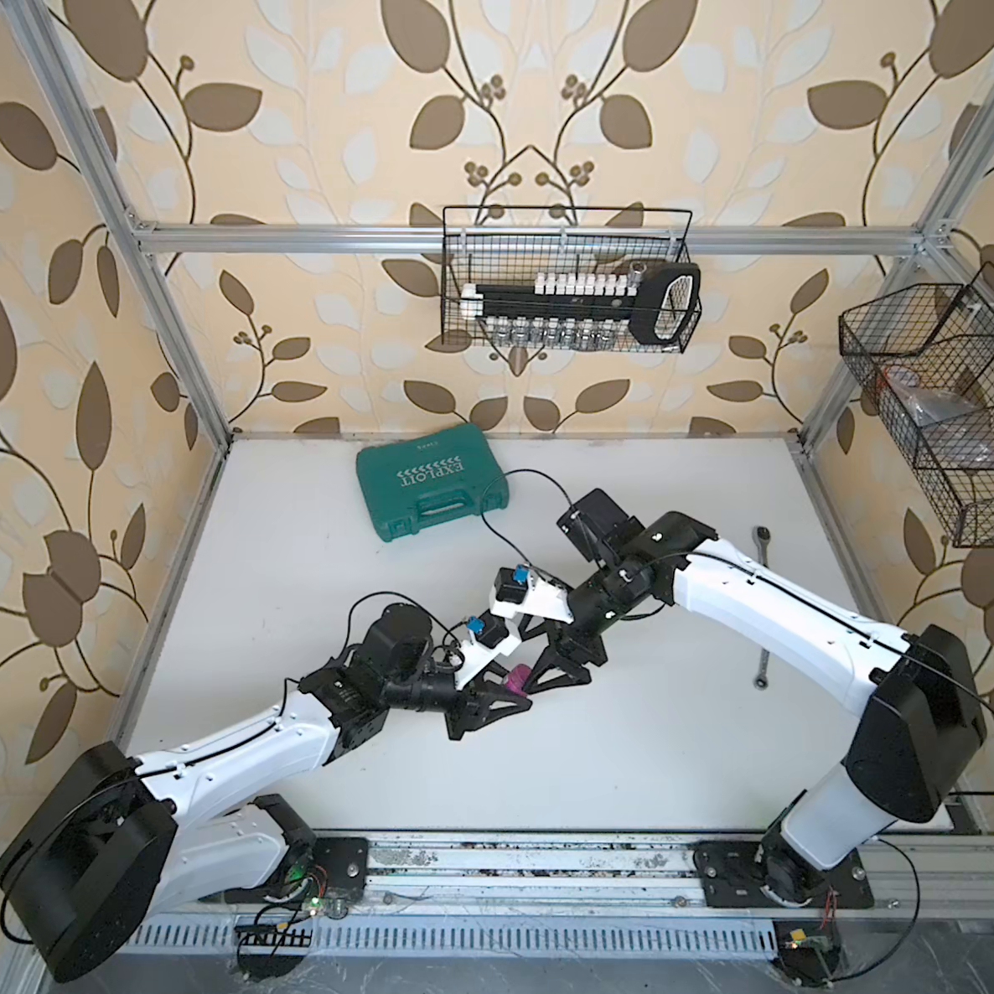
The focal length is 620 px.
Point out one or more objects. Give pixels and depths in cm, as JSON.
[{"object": "black socket holder set", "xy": [555, 312], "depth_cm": 86.9}, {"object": "plastic bag in basket", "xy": [955, 430], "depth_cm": 71.1}, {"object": "green plastic tool case", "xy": [423, 481], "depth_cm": 109.6}, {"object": "aluminium base rail", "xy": [991, 898], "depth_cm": 73.6}]
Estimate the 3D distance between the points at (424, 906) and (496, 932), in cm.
8.8
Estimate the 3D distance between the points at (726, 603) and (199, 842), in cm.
50.8
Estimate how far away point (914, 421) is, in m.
0.73
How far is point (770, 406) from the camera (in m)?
1.21
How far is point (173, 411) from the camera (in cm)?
112.1
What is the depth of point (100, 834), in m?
0.47
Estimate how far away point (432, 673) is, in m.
0.69
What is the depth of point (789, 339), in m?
1.09
